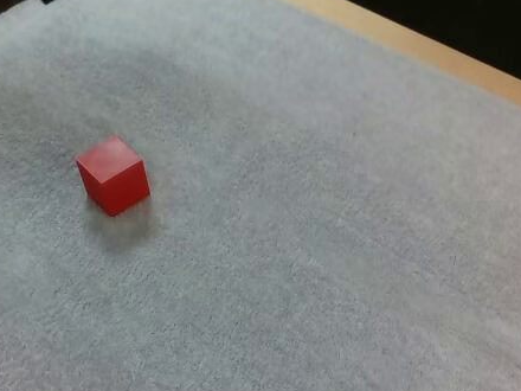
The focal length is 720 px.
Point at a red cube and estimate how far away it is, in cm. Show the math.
Position in the image: (110, 167)
Endpoints: (96, 146), (132, 204)
Span in pixels = sqrt((132 - 96)^2 + (204 - 146)^2) = 68 px
True span ≈ 5.3 cm
Distance from the camera = focal length * true span / span in pixels = 720 * 5.3 / 68 = 56.1 cm
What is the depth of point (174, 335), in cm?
50.4
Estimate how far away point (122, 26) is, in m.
0.74
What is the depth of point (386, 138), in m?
0.62
